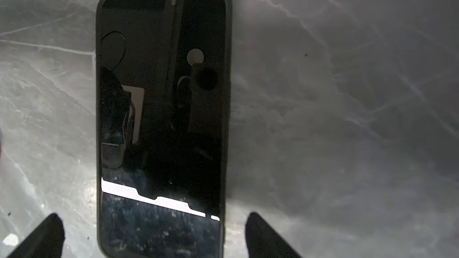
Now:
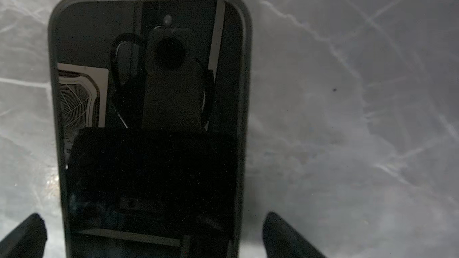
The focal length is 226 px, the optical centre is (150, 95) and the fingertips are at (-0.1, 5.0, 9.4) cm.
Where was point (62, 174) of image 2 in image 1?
[98, 118]
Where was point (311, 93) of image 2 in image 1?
[286, 58]
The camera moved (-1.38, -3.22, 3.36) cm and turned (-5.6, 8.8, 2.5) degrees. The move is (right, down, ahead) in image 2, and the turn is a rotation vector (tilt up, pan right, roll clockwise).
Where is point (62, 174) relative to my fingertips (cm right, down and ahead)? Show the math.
Same point in image 1: (98, 118)
Lens distortion: small
Without the rotation = (98, 118) rotated by (5.6, -8.8, -2.5) degrees = (61, 99)
Parallax in y = 99 - 174 = -75 px
Pixels from centre = 99 - 95 = 4 px
Depth = (focal length × move down - pixels from centre × move ahead) / parallax = (226 × (-3.22) - 4 × 3.36) / (-75) = (-727.72 - 13.44) / (-75) = -741.16 / (-75) = 9.9 cm
Right of the camera ≈ -3.8 cm
Down from the camera ≈ 3.2 cm
From the fingertips = (right, down, depth) - fingertips = (-3.8, 3.2, 9.9) - (-0.1, 5.0, 9.4) = (-3.7, -1.8, 0.5) cm
Would the fingertips close on that exact spot? maybe
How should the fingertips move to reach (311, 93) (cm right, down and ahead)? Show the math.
Same point in image 1: (286, 58)
Lens distortion: small
Without the rotation = (286, 58) rotated by (5.6, -8.8, -2.5) degrees = (243, 34)
Parallax in x = 243 - 311 = -68 px
Pixels from centre = 243 - 150 = 93 px
Depth = (focal length × move right - pixels from centre × move ahead) / parallax = (226 × (-1.38) - 93 × 3.36) / (-68) = (-311.88 - 312.48) / (-68) = -624.36 / (-68) = 9.2 cm
Right of the camera = (x - centre x) × depth / focal length = (311 - 150) × 9.2 / 226 = 6.6 cm
Down from the camera = (y - centre y) × depth / focal length = (93 - 95) × 9.2 / 226 = -0.1 cm
From the fingertips = (right, down, depth) - fingertips = (6.6, -0.1, 9.2) - (-0.1, 5.0, 9.4) = (6.7, -5.1, -0.2) cm
Would the fingertips close on that exact spot? no
